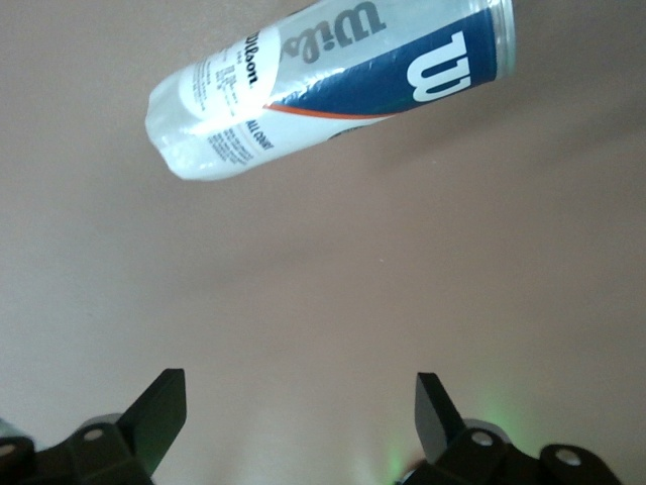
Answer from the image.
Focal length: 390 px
From where this photo was taken, how far away is the point at (232, 98)? Roughly is fine. Spell it out. Twenty-two centimetres
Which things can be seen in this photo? A Wilson ball can and two black gripper fingers are in view over a plain beige-brown surface.
Report the point-to-point distance between the point at (487, 273) and the Wilson ball can at (323, 86). Roughly is fine. Spell it out. Twenty-three centimetres
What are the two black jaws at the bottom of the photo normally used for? Gripping objects
How far is the point at (487, 273) from me, looking through this camera? Roughly is fine. Spell it out. Thirty-five centimetres
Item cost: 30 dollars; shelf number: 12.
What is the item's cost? The item costs 30 dollars.
What's the camera depth reading for the Wilson ball can at (323, 86)? Roughly is fine. Spell it out. Twenty-one centimetres
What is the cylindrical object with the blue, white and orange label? A Wilson ball can
